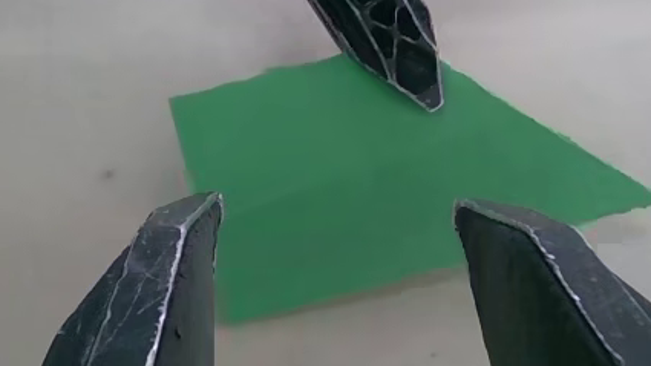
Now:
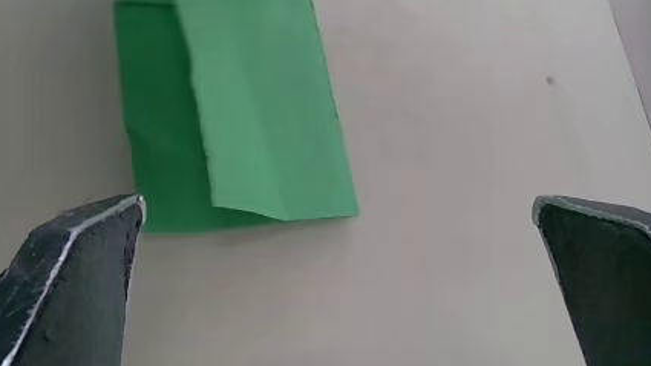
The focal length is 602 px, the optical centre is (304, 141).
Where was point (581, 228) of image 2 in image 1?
on the gripper
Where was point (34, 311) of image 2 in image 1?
on the gripper
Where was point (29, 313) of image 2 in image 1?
on the gripper
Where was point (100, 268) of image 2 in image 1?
on the gripper
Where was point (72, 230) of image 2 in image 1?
on the gripper
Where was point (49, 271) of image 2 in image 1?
on the gripper
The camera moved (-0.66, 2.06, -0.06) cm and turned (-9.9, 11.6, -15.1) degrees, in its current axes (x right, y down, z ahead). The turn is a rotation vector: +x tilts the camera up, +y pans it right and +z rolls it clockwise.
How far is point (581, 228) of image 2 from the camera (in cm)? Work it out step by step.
In image 1: it moves with the camera, so can't triangulate
Depth ≈ 9.0 cm
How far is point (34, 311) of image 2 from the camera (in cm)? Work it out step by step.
In image 1: it moves with the camera, so can't triangulate
Depth ≈ 6.4 cm
